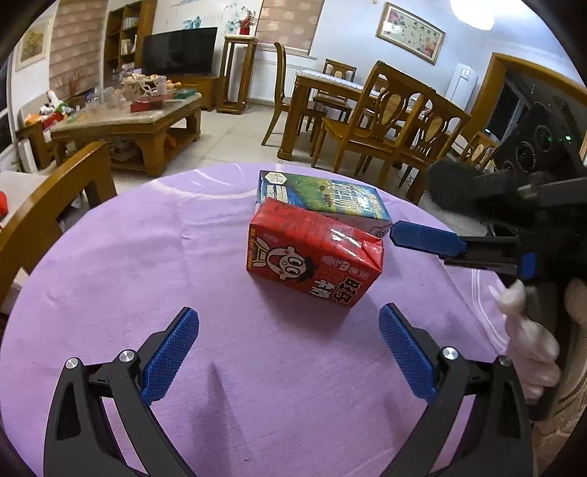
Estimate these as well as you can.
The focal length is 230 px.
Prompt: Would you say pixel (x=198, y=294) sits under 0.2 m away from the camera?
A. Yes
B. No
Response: A.

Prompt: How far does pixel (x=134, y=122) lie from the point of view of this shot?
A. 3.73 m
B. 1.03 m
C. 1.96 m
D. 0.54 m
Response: B.

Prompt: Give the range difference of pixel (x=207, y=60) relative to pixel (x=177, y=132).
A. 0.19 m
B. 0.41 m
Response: B.

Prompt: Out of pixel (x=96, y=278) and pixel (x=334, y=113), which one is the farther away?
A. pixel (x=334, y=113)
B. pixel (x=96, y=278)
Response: A.

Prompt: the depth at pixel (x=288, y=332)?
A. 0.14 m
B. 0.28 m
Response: A.

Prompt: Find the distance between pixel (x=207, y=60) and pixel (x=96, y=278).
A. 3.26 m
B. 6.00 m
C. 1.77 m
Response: A.

